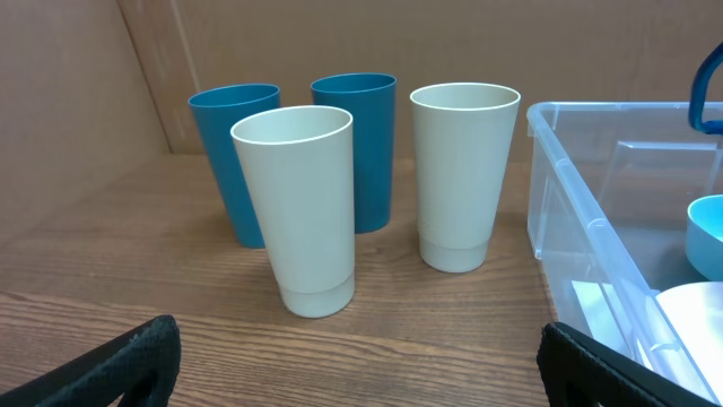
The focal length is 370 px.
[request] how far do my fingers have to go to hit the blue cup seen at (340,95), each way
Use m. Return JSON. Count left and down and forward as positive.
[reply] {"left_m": 0.021, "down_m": -0.012, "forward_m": 0.287}
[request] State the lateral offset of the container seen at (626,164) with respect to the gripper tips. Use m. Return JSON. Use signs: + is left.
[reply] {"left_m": -0.276}
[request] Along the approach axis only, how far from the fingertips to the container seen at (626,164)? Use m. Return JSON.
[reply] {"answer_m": 0.291}
